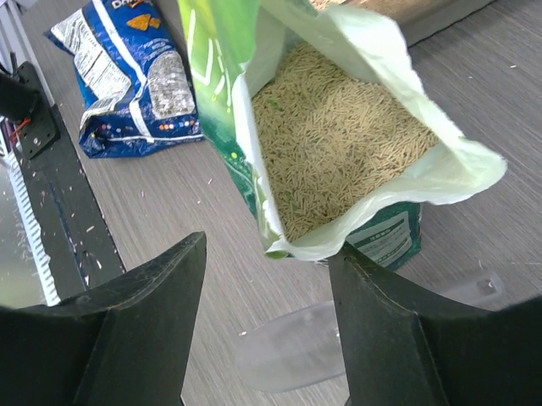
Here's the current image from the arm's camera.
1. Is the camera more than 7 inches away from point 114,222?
yes
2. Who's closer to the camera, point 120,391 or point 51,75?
point 120,391
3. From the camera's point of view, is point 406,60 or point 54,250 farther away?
point 54,250
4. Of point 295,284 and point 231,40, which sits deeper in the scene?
point 295,284
